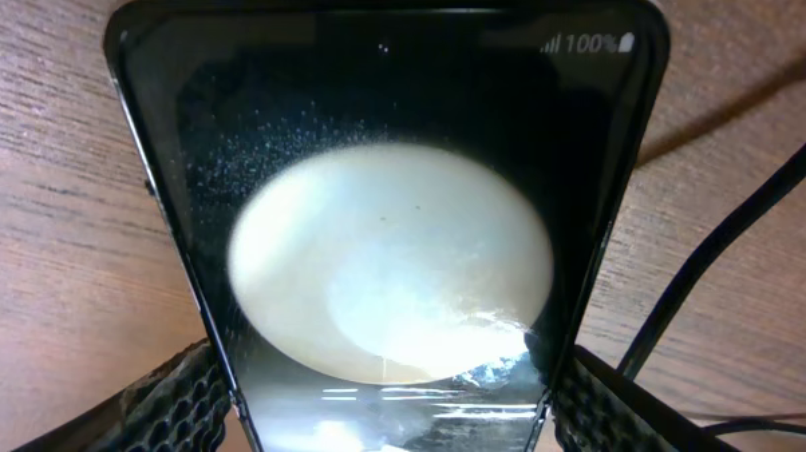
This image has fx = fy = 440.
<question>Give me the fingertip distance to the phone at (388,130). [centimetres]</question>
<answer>5.5 cm.</answer>
